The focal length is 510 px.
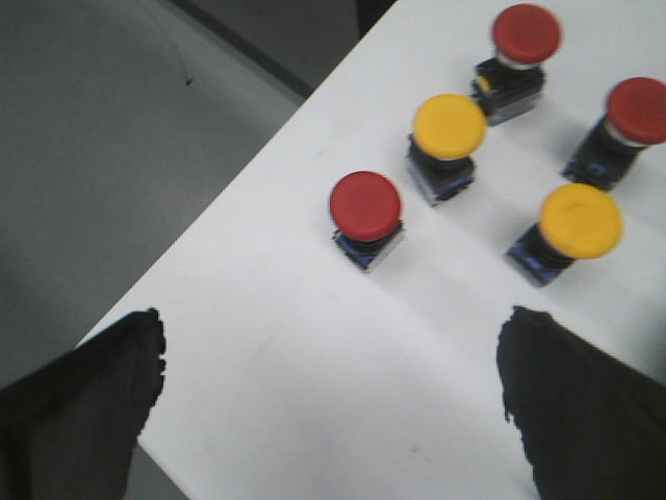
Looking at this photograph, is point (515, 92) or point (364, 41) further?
point (364, 41)

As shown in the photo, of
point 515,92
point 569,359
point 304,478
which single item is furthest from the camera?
point 515,92

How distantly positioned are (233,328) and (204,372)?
0.031 metres

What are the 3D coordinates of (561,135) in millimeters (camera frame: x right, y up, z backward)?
(151, 60, -342)

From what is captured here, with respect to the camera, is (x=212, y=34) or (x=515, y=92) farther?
(x=212, y=34)

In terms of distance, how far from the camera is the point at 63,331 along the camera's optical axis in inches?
43.46

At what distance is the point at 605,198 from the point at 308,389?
194 millimetres

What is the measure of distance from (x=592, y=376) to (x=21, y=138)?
1.469 metres

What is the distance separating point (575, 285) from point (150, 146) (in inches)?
43.98

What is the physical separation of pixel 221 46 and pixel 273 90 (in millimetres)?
193

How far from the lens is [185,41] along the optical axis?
131.6cm

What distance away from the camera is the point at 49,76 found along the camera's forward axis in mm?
1331

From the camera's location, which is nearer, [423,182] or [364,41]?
[423,182]

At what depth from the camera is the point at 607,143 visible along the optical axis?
28.5 centimetres

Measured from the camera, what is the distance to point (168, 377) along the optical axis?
319 millimetres

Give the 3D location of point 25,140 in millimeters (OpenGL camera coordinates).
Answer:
(-763, 214, -1274)

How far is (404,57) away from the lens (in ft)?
1.220

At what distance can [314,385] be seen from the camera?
30.9cm

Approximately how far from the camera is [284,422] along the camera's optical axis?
304mm

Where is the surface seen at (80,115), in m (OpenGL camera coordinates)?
(-0.633, 0.279, -1.285)

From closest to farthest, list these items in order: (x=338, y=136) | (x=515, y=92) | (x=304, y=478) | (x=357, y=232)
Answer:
(x=357, y=232) → (x=304, y=478) → (x=515, y=92) → (x=338, y=136)

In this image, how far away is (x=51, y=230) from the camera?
1184 mm

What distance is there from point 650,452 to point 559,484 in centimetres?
2.7
